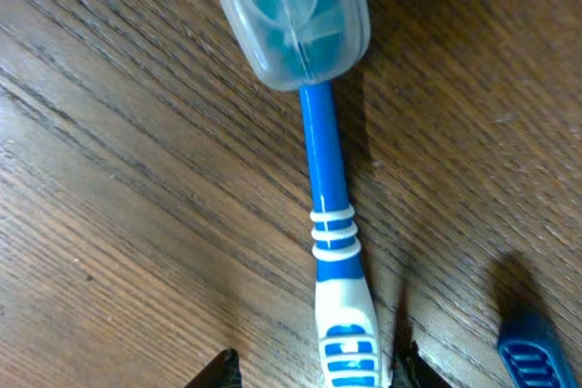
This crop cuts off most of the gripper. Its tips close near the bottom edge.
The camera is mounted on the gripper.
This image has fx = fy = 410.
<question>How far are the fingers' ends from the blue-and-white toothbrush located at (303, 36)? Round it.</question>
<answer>about 7 cm</answer>
